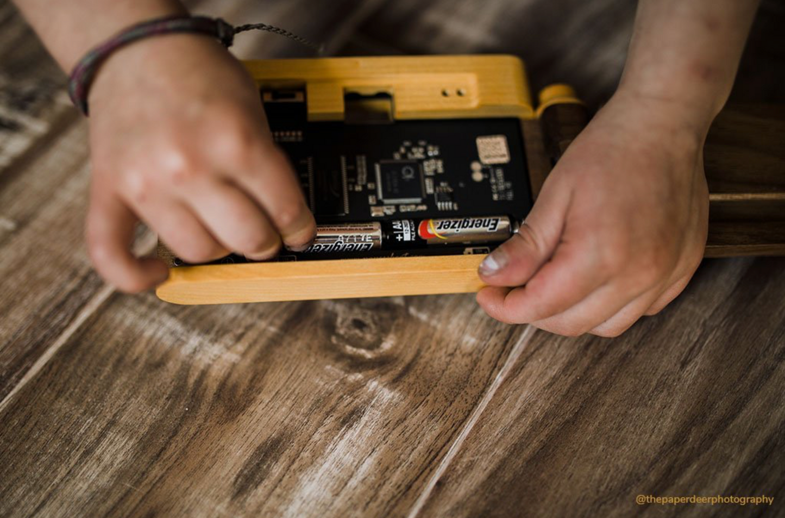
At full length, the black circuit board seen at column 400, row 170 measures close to 18 centimeters.
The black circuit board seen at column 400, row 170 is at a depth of 41 centimeters.
